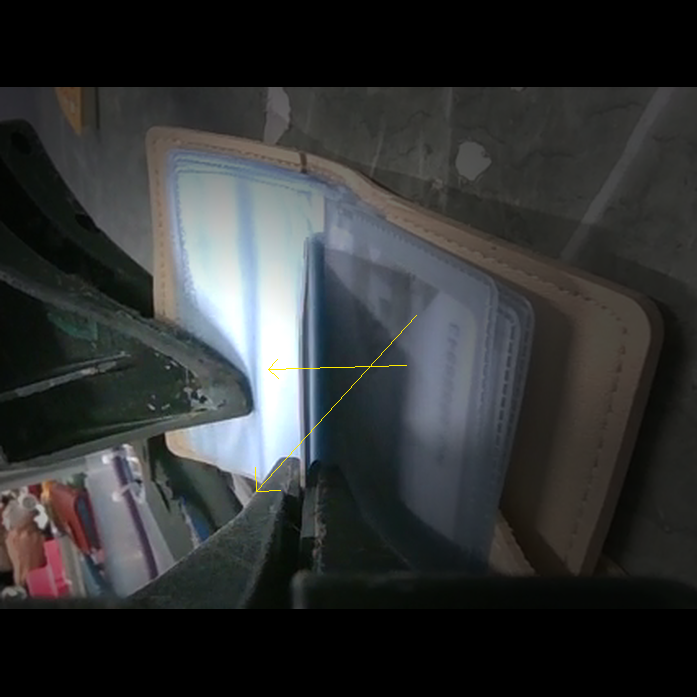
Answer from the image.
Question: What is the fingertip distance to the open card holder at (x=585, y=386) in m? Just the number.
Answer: 0.07

